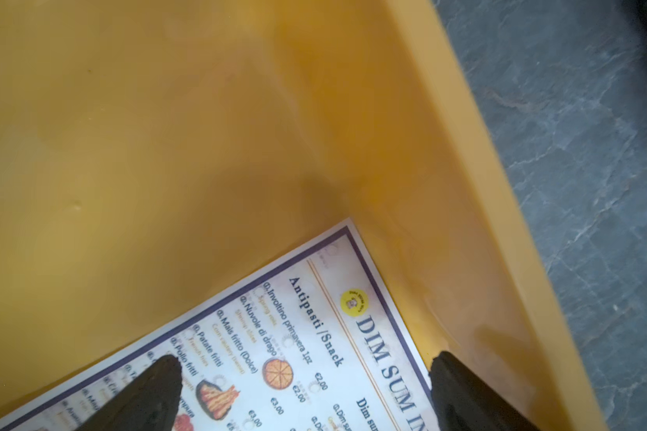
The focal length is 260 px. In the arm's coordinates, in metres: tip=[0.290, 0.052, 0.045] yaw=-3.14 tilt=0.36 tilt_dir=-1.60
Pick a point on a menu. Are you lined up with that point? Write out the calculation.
Menu: pixel (305, 382)
Going straight down, the gripper lands at: (306, 332)
Offset right in the picture ≈ -0.001 m
Offset up in the picture ≈ -0.025 m
Picture right, in the arm's axes = (cos(yaw), sin(yaw)) = (cos(-3.14), sin(-3.14)) = (-1.000, -0.002)
Picture up, in the arm's axes = (-sin(yaw), cos(yaw)) = (0.002, -1.000)
Move = offset right × picture right + offset up × picture up = -0.001 × (-1.000, -0.002) + (-0.025) × (0.002, -1.000) = (0.001, 0.025) m
New position = tip + move = (0.290, 0.052) + (0.001, 0.025) = (0.291, 0.077) m
Length of the move = √(0.001² + 0.025²) = 0.025 m
Lined up (within 0.02 m)? 0.025 ≥ 0.02, so no
